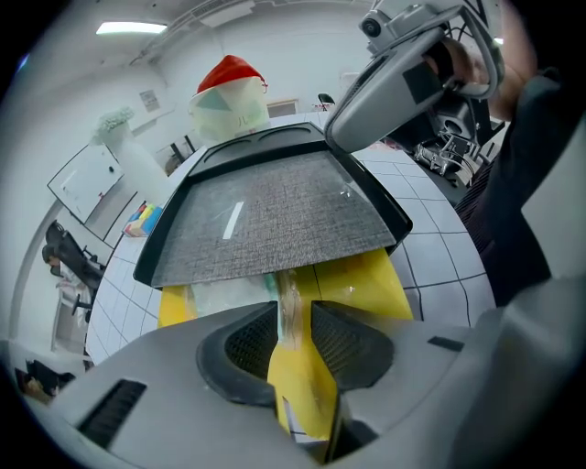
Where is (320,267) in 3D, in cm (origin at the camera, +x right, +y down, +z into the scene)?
(2.7, 3.3, 13.3)

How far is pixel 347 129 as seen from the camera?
0.221 feet

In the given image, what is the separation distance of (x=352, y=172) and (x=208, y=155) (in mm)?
230

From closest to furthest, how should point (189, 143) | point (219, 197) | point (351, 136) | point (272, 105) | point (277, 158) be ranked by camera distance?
point (351, 136) → point (219, 197) → point (277, 158) → point (272, 105) → point (189, 143)

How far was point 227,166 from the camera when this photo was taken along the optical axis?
0.524 feet

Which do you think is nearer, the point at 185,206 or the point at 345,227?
the point at 345,227

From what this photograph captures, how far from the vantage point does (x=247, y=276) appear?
0.267 ft

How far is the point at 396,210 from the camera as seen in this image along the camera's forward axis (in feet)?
0.23

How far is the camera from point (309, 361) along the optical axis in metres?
0.09

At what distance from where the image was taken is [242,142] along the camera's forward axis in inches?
7.98

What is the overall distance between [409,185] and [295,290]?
256 mm

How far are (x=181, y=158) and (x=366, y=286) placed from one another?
3.79m

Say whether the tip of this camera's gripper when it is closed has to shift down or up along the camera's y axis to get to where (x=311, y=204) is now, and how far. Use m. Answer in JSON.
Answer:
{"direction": "up", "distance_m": 0.076}

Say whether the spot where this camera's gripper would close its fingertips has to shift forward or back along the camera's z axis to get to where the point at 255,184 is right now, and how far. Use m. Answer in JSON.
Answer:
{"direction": "forward", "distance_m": 0.026}

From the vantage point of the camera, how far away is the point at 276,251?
0.09m

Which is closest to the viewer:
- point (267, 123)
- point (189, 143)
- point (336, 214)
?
point (336, 214)

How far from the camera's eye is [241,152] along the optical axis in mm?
168

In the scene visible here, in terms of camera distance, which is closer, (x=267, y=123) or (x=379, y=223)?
(x=379, y=223)

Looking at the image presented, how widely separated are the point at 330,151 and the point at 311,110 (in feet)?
11.13

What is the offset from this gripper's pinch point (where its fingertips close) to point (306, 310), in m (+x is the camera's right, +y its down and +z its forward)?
(0.003, 0.014, 0.003)

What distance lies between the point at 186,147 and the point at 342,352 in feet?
13.47

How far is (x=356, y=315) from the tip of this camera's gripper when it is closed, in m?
0.04

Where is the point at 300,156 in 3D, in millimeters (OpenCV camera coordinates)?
(9, -98, 159)

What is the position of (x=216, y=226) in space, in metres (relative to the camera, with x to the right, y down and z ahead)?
(-0.066, -0.006, 0.109)

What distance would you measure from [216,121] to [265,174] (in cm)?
20.8

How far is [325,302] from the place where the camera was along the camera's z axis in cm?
10.7

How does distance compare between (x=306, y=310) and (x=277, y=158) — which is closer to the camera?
(x=306, y=310)
